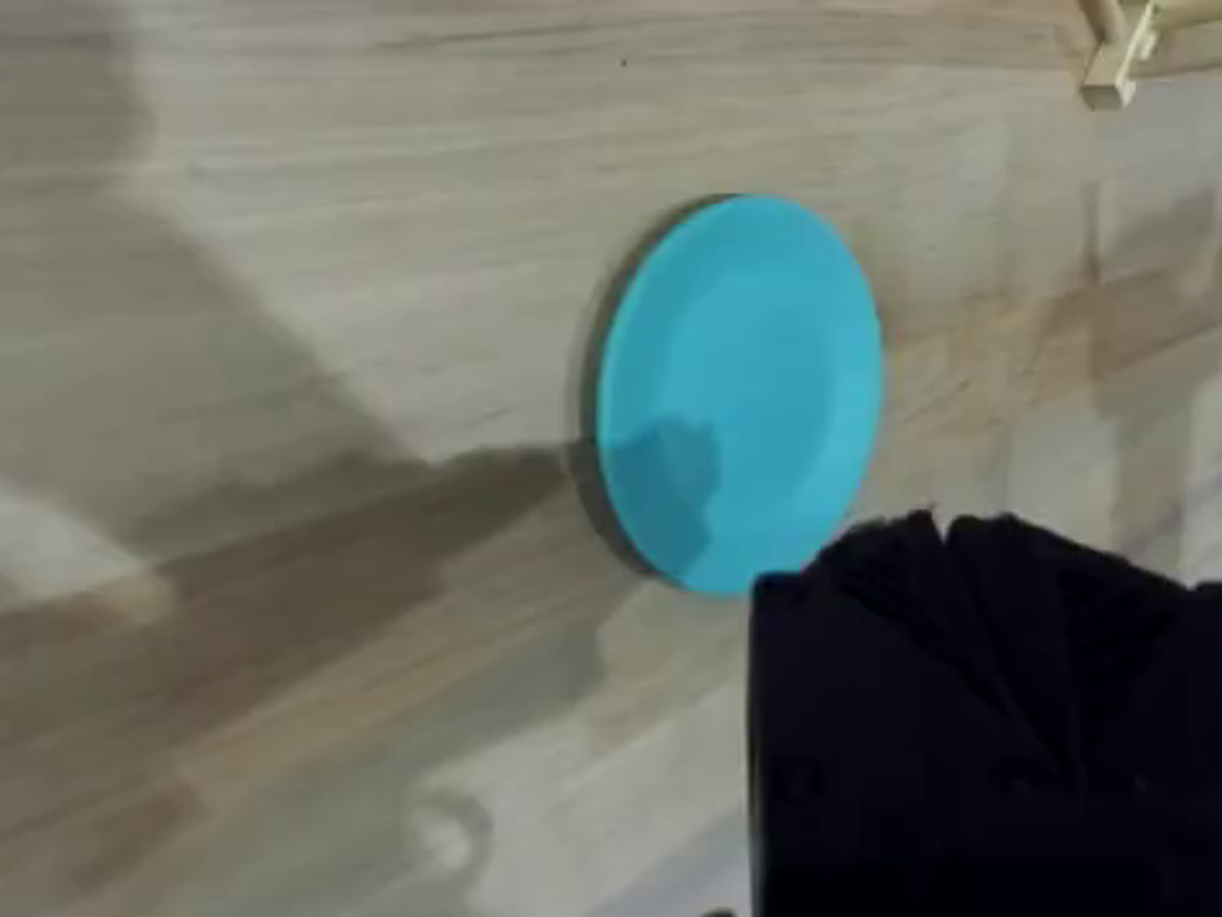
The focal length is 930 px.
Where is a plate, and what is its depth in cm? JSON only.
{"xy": [742, 345], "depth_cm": 26.7}
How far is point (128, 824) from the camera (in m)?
0.178
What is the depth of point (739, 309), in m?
0.263
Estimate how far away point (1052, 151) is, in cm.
37.9
